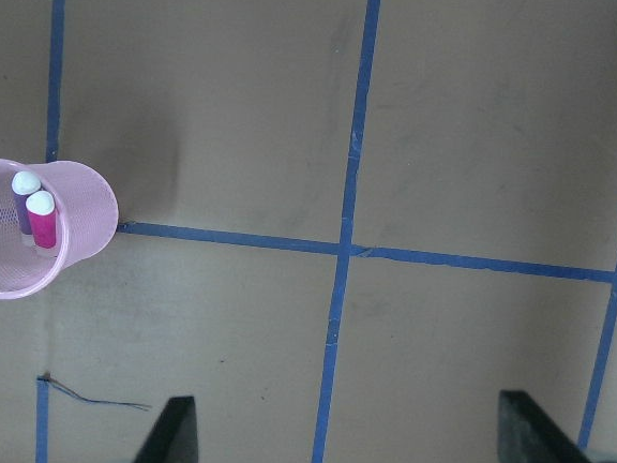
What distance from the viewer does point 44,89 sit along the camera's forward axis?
396 mm

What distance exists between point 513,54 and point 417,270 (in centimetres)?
19.1

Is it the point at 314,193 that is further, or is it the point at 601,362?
the point at 601,362

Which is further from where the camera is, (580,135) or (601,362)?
(601,362)

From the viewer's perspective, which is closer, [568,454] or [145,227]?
[568,454]

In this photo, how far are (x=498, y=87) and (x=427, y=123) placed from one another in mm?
63

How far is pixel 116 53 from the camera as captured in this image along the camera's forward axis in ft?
1.283

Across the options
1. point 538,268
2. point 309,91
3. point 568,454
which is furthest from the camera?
point 538,268

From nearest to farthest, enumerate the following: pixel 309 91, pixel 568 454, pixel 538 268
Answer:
1. pixel 568 454
2. pixel 309 91
3. pixel 538 268

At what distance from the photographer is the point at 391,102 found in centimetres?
40.0

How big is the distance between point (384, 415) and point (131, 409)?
0.225m

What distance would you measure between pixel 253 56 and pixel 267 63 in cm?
1.2

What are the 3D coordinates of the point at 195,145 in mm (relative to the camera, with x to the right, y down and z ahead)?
(-92, -70, 404)

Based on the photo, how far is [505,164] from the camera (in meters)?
0.410

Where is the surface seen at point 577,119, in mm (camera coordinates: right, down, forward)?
(220, -91, 405)

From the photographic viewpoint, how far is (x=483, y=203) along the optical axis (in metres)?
0.416

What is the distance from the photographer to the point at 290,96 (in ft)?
1.308

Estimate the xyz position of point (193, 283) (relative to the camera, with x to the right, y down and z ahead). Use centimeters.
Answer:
(-9.8, 4.4, 42.4)

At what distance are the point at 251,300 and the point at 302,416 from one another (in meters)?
0.116

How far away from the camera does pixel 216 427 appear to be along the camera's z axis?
44.7 centimetres

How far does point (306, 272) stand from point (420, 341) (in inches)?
4.59

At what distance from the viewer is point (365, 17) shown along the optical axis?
38.9 cm

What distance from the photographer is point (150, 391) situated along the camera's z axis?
0.441 meters
